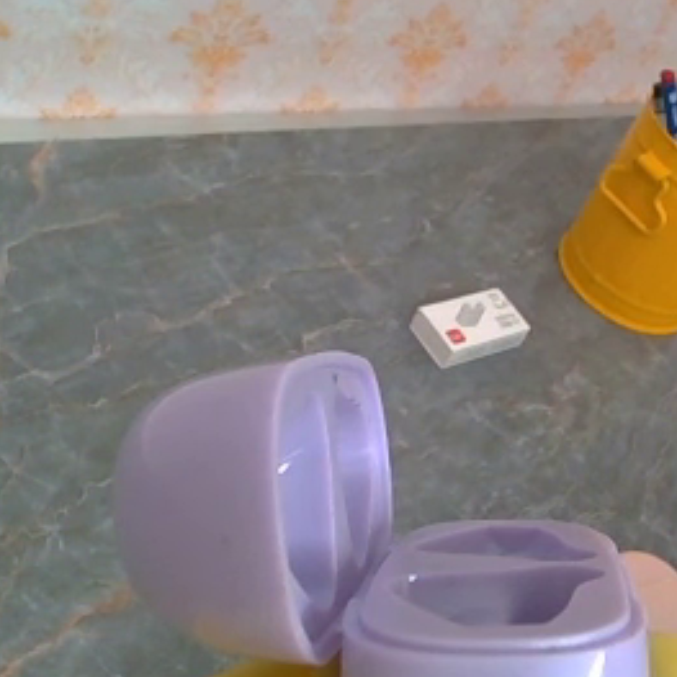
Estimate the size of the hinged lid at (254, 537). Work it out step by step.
Actual size ≈ 2.1 cm
Endpoints: (254, 366), (254, 655)
Apparent size = 655 - 366 = 289 px
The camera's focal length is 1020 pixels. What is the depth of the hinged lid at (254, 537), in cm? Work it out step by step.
Distance = focal length · actual size / apparent size = 1020 · 2.1 / 289 = 7.4 cm
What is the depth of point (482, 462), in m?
0.471
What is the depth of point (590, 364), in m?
0.550
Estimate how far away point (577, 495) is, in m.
0.480
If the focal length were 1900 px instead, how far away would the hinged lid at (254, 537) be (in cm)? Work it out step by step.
Distance = focal length · actual size / apparent size = 1900 · 2.1 / 289 = 13.8 cm
